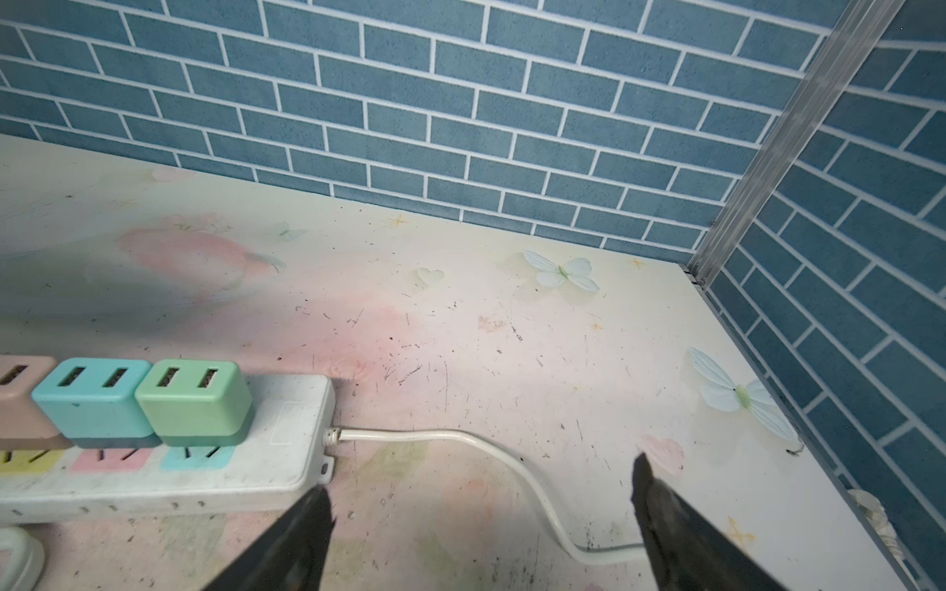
Query: In cm, what are the coordinates of the mint green plug in a camera-aligned frame (x right, y up, z backward) whose origin is the gripper's fingertip point?
Result: [-14.8, 0.9, -7.6]
Query: Suppose the fingertips of the gripper sit at the origin. Along the camera axes, x right, y up, z backward, where is the power strip, in cm?
Result: [-17.5, -4.2, -8.3]
